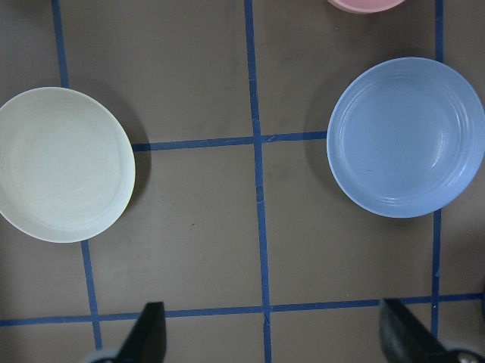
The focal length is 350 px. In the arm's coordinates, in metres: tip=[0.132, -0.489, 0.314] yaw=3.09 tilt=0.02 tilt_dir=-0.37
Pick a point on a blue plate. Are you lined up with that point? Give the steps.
Blue plate: at (405, 136)
Where the gripper would land: (259, 203)
Offset right in the image ≈ 0.194 m
Offset up in the image ≈ 0.089 m
Image right, in the arm's axes = (cos(yaw), sin(yaw)) = (cos(3.09), sin(3.09)) = (-0.999, 0.052)
Image up, in the arm's axes = (-sin(yaw), cos(yaw)) = (-0.052, -0.999)
Move = offset right * image right + offset up * image up = 0.194 * (-0.999, 0.052) + 0.089 * (-0.052, -0.999) = (-0.198, -0.079) m
New position = tip + move = (0.132, -0.489) + (-0.198, -0.079) = (-0.066, -0.568) m
Length of the move = sqrt((-0.198)^2 + (-0.079)^2) = 0.213 m
Lined up (within 0.02 m)? 0.213 >= 0.02, so no
